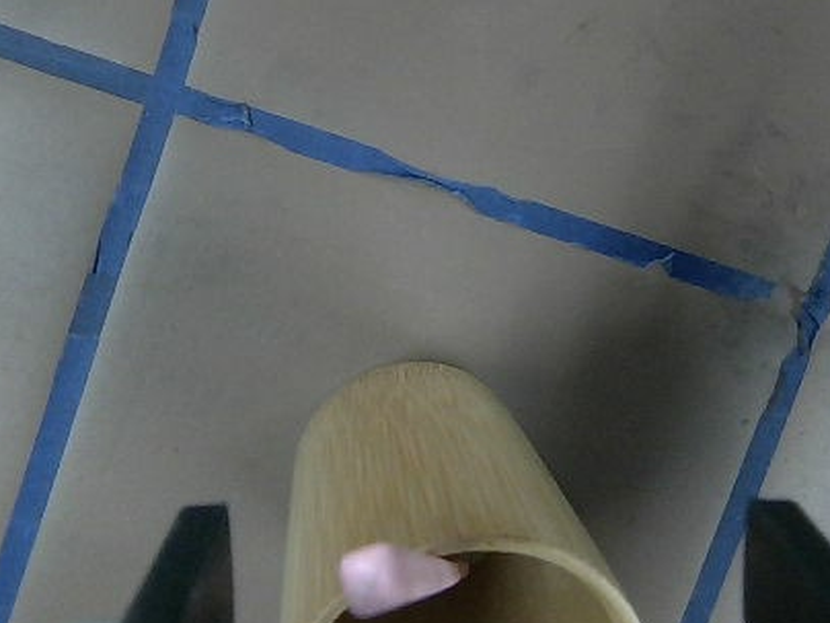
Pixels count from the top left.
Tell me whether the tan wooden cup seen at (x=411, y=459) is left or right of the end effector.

left

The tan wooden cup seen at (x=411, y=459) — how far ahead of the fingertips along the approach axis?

8.2 cm

